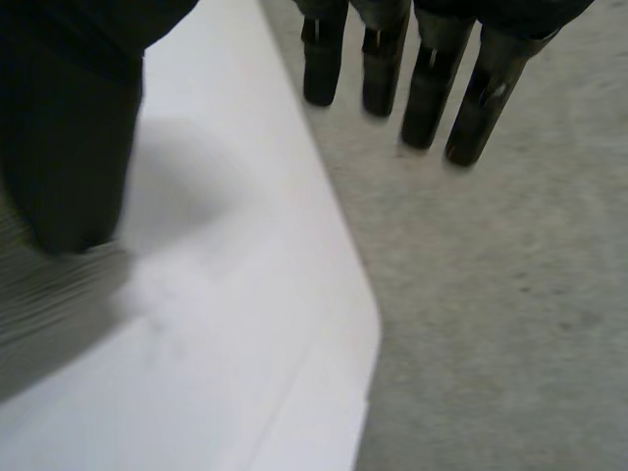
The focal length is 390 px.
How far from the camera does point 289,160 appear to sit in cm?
44.9

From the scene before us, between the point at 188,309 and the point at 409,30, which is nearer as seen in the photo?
the point at 188,309

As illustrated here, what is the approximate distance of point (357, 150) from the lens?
53.5cm

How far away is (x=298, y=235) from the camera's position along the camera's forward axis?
0.409 metres

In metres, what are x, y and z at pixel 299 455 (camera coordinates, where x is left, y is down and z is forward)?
(0.008, 0.170, 0.292)

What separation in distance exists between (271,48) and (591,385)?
640mm

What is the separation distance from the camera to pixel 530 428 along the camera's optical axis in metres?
0.591

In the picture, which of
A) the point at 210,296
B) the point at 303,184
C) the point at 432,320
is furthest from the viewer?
the point at 432,320

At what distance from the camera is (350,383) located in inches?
16.58

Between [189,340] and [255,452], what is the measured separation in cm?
9.0

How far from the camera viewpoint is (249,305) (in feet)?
0.950

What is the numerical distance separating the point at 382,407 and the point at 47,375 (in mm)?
611

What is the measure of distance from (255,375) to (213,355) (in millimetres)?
46

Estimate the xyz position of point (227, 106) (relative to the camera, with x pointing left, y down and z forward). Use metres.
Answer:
(0.075, -0.113, 0.346)

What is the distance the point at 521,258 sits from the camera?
516mm

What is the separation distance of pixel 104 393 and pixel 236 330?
0.345 feet

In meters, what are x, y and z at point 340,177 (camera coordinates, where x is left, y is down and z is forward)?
(-0.042, -0.079, 0.554)

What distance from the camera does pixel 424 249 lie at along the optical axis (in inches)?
21.74

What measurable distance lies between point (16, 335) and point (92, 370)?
3.5cm

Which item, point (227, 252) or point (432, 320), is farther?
point (432, 320)

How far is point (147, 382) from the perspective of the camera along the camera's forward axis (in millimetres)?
192

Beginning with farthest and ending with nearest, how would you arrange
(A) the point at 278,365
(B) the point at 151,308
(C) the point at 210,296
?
(A) the point at 278,365 > (C) the point at 210,296 > (B) the point at 151,308

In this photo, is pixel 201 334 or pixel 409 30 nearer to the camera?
pixel 201 334
